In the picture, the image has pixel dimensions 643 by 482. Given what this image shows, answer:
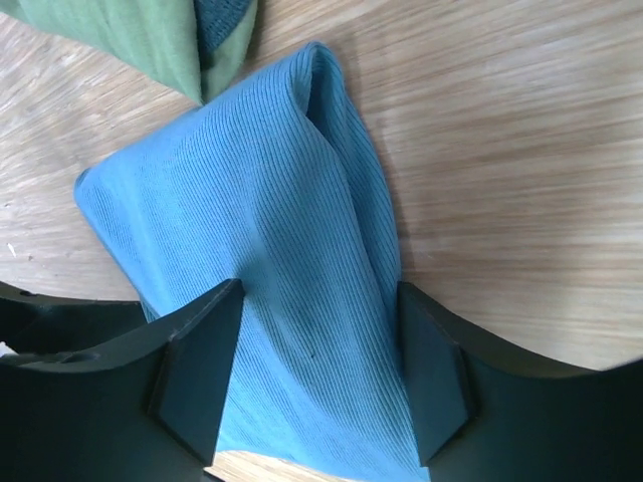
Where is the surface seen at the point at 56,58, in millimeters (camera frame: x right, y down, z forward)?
(-152, -104, 222)

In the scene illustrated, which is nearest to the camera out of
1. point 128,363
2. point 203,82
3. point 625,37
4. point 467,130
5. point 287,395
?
point 128,363

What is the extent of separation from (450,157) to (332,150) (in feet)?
0.121

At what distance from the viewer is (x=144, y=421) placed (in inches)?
2.81

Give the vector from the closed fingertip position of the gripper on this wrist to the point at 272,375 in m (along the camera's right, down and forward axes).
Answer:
(-0.018, 0.037, 0.011)

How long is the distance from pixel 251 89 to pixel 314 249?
5.4cm

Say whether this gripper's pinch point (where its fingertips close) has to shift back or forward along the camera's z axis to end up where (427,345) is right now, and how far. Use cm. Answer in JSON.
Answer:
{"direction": "back", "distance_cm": 4.3}

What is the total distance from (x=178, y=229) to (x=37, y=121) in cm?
18.7

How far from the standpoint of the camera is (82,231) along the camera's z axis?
0.963 ft

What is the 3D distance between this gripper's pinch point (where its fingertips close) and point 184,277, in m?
0.059

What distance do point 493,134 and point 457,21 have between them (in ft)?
0.106

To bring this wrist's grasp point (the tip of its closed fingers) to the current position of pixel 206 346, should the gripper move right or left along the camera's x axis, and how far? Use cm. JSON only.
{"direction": "left", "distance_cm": 2.9}

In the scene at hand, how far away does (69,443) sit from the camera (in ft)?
0.184

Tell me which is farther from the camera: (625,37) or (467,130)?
(467,130)

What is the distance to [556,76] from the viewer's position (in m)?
0.099

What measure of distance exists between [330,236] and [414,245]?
0.109 ft

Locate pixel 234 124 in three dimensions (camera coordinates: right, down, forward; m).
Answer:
(-0.028, -0.037, 0.125)

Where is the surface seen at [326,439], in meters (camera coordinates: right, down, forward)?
(0.001, 0.080, 0.158)

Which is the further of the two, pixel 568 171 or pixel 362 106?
pixel 362 106

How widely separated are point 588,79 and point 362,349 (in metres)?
0.100

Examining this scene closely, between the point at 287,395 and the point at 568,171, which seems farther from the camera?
the point at 287,395

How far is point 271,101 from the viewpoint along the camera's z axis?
0.117m

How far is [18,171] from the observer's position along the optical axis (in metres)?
0.315

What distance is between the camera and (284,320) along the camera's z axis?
0.142 m

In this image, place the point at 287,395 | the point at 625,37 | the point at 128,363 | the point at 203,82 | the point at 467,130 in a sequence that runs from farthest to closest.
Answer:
the point at 287,395, the point at 203,82, the point at 467,130, the point at 625,37, the point at 128,363

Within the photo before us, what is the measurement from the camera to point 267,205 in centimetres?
12.9

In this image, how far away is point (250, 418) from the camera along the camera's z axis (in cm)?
17.9
